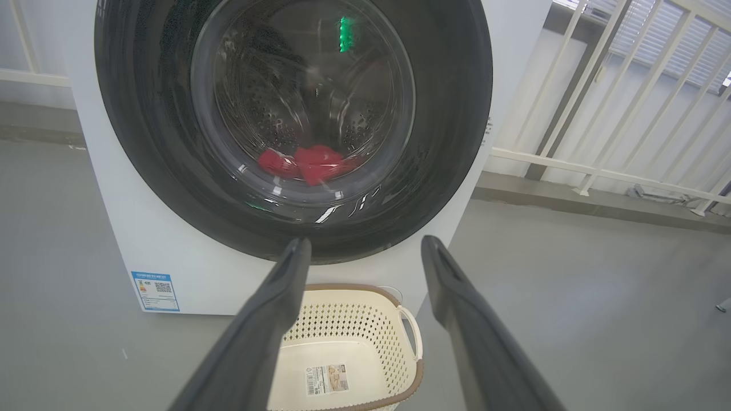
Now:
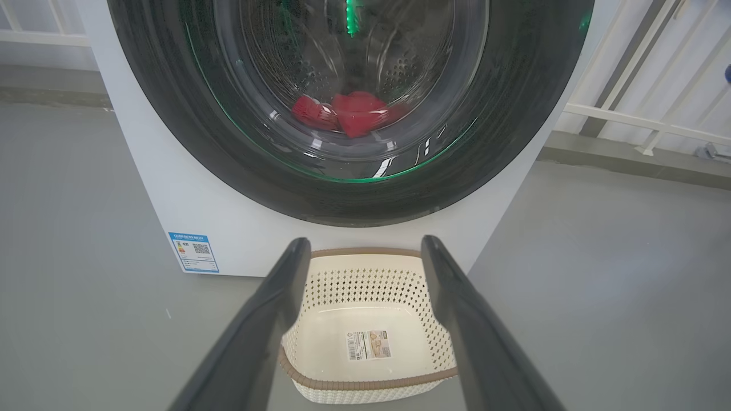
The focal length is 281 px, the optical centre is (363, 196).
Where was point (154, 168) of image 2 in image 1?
[125, 209]
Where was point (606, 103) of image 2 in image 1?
[543, 151]
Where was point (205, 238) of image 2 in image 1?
[168, 277]
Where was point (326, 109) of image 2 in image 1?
[288, 161]
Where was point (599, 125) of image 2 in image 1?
[540, 170]
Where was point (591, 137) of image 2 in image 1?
[535, 180]
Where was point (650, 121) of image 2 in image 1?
[583, 167]
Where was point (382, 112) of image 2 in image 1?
[339, 162]
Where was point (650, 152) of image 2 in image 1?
[585, 192]
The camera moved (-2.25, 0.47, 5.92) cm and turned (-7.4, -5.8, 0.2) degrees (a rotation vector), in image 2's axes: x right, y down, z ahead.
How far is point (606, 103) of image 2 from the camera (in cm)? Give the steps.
Same point in image 1: (543, 151)
Lens distortion: too large to triangulate
Depth ≈ 106.0 cm
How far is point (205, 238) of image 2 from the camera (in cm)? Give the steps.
Same point in image 1: (168, 277)
Lens distortion: small
Without the rotation = (168, 277) rotated by (7.4, 5.8, -0.2) degrees = (212, 236)
Disparity in x = 212 − 205 = 7 px, too small to triangulate
Depth ≈ 50.4 cm
